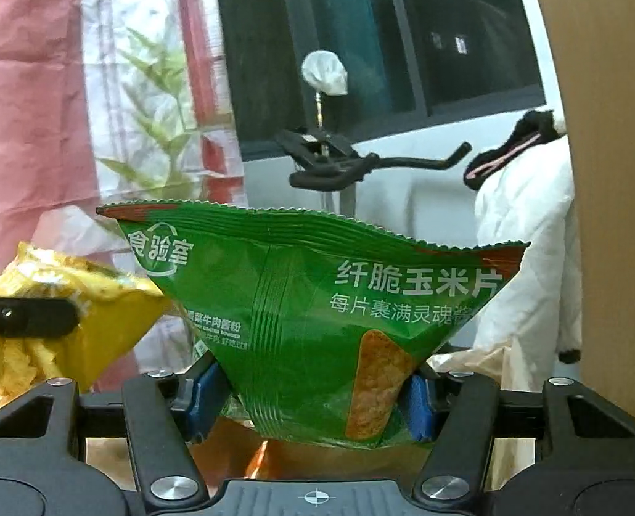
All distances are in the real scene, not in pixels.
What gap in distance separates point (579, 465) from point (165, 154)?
48.01 inches

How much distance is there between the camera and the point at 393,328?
9.3cm

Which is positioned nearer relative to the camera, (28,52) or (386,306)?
(386,306)

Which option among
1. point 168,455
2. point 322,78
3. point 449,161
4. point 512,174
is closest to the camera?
point 168,455

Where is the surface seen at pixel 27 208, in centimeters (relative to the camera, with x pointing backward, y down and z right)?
(-93.8, -11.2, -68.6)

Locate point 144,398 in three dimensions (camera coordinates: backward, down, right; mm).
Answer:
(-83, 28, -34)

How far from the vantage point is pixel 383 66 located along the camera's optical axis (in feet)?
5.783

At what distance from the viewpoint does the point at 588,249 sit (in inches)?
21.65

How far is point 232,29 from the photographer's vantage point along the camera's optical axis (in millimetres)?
1762

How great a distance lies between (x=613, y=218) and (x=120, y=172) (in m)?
1.061

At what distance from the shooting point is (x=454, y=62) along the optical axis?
4.944ft

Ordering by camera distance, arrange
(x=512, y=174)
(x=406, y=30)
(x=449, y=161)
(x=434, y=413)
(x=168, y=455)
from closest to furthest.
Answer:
1. (x=168, y=455)
2. (x=434, y=413)
3. (x=512, y=174)
4. (x=449, y=161)
5. (x=406, y=30)

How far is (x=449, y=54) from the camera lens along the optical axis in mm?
1517

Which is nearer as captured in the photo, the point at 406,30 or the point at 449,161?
the point at 449,161

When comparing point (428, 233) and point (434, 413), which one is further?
point (428, 233)

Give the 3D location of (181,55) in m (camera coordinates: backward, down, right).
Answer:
(-1.163, -0.561, -0.378)

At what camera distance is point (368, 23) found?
176.4cm

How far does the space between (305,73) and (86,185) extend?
1.168m

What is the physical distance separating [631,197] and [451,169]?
1.000 meters

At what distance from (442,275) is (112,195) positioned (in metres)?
1.130

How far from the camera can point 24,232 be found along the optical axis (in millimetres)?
936

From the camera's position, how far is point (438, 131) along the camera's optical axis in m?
1.463

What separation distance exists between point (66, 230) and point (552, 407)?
113.6cm
